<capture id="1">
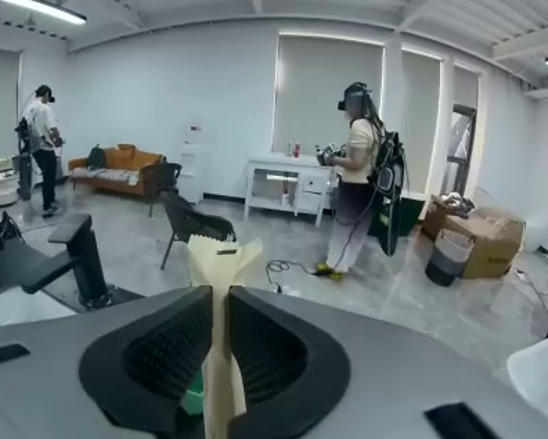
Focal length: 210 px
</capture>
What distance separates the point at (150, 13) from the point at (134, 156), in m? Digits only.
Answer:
2.30
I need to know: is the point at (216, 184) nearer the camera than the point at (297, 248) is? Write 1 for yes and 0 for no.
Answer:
0
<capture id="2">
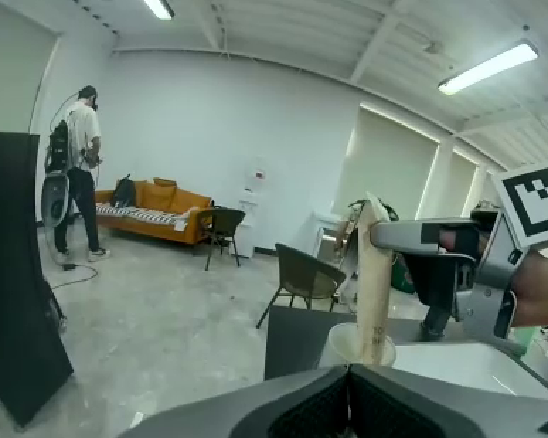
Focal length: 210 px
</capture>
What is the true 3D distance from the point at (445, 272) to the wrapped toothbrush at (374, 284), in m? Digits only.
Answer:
0.07
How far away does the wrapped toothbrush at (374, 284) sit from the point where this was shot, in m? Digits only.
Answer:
0.19
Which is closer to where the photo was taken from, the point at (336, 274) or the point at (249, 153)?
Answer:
point at (336, 274)
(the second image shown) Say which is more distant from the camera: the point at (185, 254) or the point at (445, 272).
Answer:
point at (185, 254)
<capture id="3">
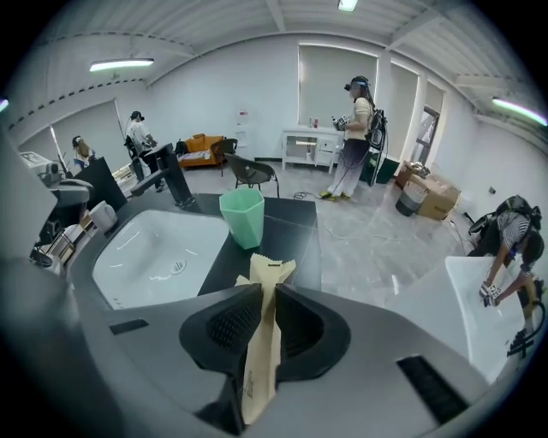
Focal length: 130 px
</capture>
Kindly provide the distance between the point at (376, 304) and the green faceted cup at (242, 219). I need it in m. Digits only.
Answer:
1.20
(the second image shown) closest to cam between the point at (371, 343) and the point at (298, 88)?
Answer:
point at (371, 343)
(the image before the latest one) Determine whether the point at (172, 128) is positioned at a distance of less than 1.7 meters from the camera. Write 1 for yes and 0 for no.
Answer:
0
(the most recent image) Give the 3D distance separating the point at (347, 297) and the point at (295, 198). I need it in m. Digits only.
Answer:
1.31
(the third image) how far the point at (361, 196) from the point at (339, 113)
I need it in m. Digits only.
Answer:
1.80
